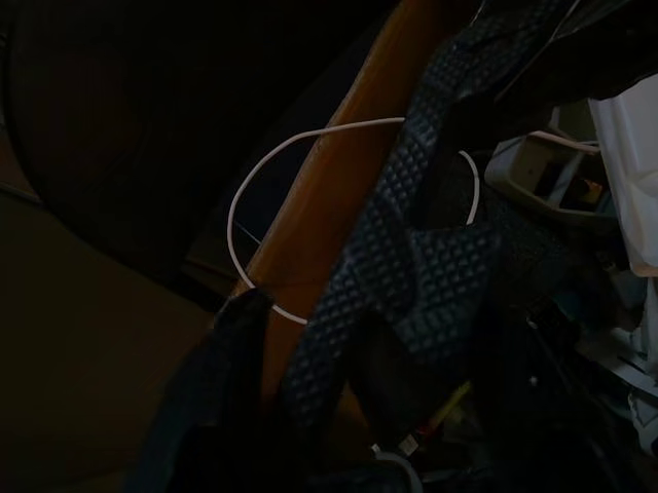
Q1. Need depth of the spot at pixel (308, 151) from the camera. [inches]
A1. I'd estimate 12.9 in.

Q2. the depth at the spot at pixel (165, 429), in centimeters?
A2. 6.8 cm, roughly.

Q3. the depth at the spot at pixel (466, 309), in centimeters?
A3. Maybe 8.1 cm.

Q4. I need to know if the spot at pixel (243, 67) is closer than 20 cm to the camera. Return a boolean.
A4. false

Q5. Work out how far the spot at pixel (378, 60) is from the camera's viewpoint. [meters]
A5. I'd say 0.336 m.

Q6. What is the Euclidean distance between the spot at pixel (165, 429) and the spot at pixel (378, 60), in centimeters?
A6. Somewhere around 32.7 cm.

